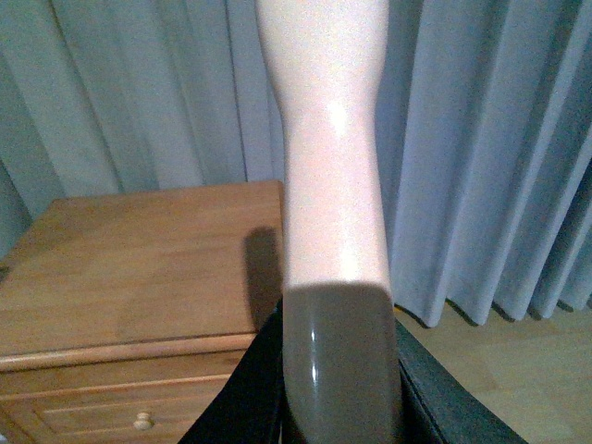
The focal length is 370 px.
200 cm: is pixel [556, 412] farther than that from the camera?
no
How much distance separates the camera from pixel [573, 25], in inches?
24.8 in
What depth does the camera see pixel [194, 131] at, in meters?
0.758 m
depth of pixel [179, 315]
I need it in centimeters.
50.5 cm
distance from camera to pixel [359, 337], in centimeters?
7.0 cm
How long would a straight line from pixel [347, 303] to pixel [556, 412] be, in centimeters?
108.9 cm
